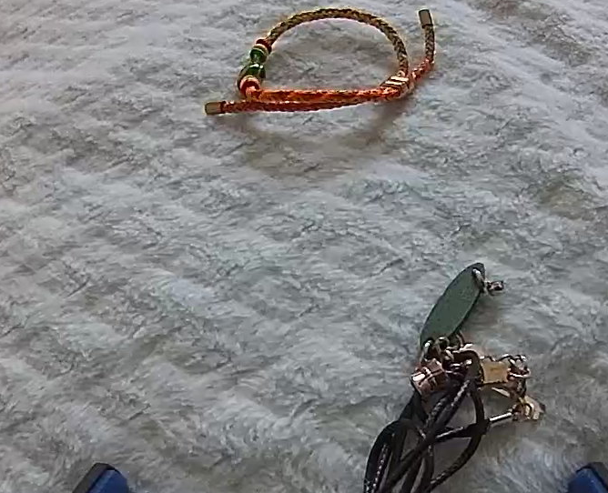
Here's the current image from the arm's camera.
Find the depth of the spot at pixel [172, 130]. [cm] That's 16.3 cm.
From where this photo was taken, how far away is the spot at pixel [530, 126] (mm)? I'd say 149 mm.
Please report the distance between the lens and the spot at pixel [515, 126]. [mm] It's about 150 mm away.
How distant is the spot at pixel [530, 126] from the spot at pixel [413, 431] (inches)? Around 3.8 in, point to point.
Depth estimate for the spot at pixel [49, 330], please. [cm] That's 12.6 cm.
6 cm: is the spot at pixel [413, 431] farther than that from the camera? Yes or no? yes
